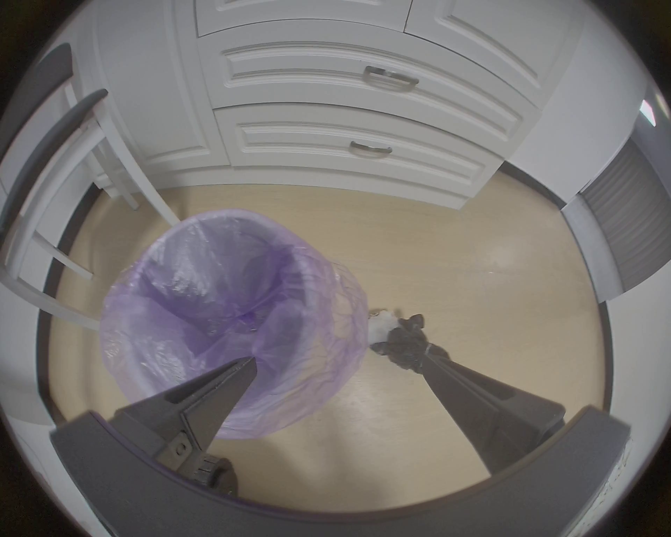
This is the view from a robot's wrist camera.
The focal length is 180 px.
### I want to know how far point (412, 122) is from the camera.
33.0 cm

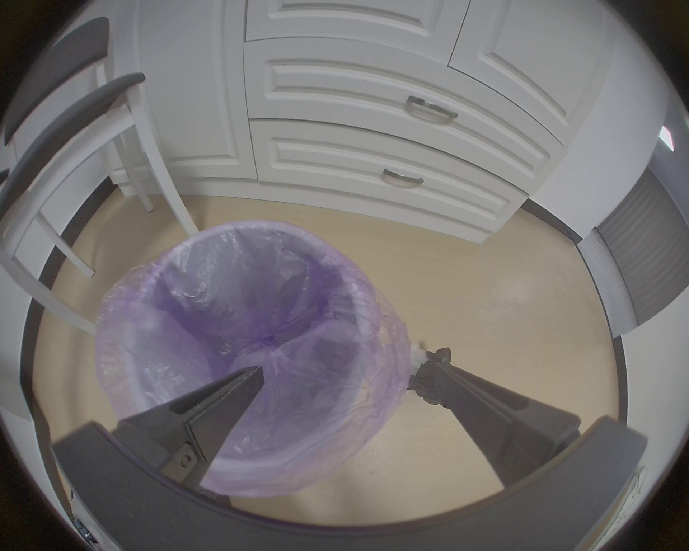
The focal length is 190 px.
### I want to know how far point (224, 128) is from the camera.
34.0 cm

